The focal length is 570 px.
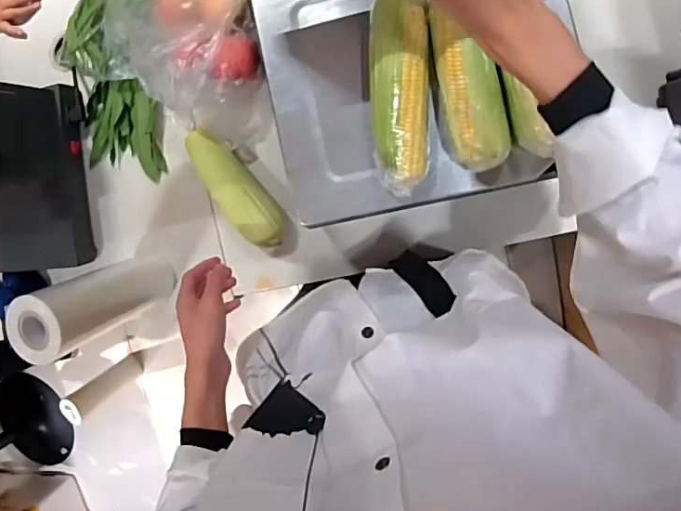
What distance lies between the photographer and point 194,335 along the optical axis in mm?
573

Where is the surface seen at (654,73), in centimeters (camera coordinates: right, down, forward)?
(44.9, -25.2, 69.5)

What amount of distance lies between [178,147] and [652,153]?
25.62 inches

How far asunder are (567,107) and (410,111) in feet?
0.716

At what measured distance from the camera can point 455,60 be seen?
545mm

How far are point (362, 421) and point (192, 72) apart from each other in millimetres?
484

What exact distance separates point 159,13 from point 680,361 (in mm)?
704

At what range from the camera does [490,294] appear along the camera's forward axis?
441 millimetres

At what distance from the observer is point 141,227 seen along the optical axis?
81.9cm

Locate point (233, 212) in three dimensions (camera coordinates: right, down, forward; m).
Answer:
(-0.141, -0.057, 0.743)

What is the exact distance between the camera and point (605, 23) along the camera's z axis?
69.4 centimetres

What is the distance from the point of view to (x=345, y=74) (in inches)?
24.08

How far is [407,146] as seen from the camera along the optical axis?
57.1 cm

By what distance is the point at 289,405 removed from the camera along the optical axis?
1.543 ft

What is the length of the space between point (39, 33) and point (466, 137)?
713 millimetres

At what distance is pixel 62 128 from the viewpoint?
76.1 centimetres

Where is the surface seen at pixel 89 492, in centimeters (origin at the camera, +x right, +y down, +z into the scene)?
(-90.8, 87.9, 181.8)
